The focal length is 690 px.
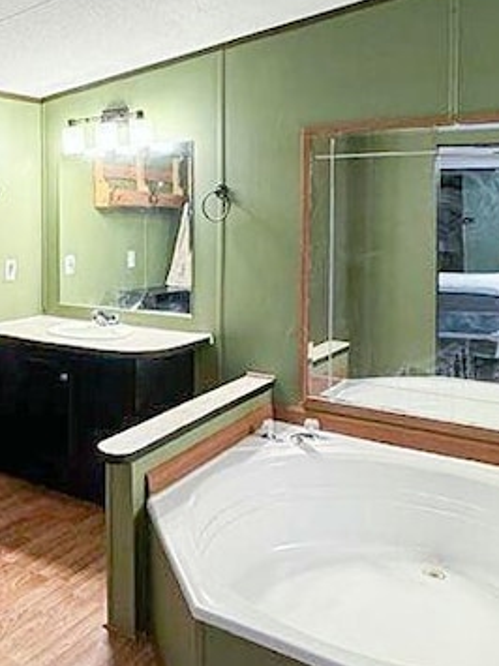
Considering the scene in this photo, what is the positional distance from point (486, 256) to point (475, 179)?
1.06ft

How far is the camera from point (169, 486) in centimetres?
263

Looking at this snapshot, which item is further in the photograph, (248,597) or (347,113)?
(347,113)

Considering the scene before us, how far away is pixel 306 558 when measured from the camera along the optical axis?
295cm

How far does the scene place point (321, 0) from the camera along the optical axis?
3.01 meters

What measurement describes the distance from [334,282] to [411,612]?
146cm

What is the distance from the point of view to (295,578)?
2.83 metres

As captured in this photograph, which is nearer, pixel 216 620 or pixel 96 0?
pixel 216 620

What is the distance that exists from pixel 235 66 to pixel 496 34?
120cm

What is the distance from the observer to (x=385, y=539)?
302cm

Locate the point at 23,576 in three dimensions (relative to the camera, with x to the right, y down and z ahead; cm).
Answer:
(-97, 104, 288)

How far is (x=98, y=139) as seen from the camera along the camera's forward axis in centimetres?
392

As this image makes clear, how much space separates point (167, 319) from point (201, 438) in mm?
1111

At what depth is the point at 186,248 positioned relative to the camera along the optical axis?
371 centimetres

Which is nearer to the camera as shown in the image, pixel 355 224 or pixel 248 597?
pixel 248 597

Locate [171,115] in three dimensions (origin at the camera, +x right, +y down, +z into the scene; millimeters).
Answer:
(-436, -1190, 3702)

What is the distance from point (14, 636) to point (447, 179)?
2516 mm

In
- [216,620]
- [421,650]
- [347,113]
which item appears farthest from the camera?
[347,113]

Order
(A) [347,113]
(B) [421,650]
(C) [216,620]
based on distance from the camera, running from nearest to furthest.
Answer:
(C) [216,620] → (B) [421,650] → (A) [347,113]

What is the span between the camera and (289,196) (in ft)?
11.0

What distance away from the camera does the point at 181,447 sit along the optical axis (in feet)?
8.90

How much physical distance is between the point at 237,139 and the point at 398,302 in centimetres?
112

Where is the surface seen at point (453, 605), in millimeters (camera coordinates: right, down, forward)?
(708, 976, 2712)
